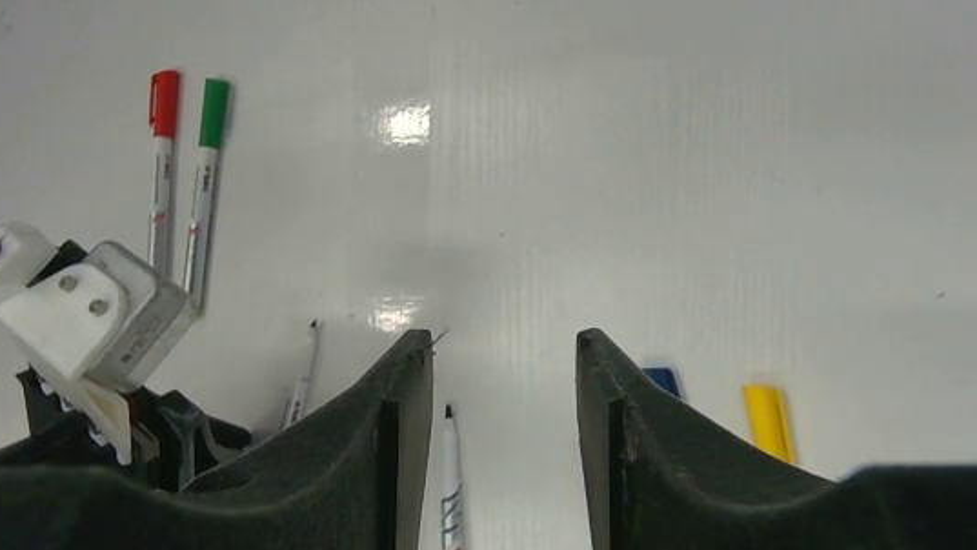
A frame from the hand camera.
Considering only the image's vertical axis, the way the yellow cap @ (x=765, y=399) lies from the red-capped pen @ (x=166, y=81) is down.
The side of the image the green cap @ (x=215, y=99) must move toward to reach the yellow cap @ (x=765, y=399) is the right.
In the frame, the red-capped pen @ (x=166, y=81) relative to the yellow cap @ (x=765, y=399) is on the left.
the yellow cap @ (x=765, y=399) is the destination; in depth from the camera, the red-capped pen @ (x=166, y=81) goes closer
Sliding the green cap @ (x=215, y=99) over to the yellow cap @ (x=765, y=399) would move it in the image in this vertical direction: down.
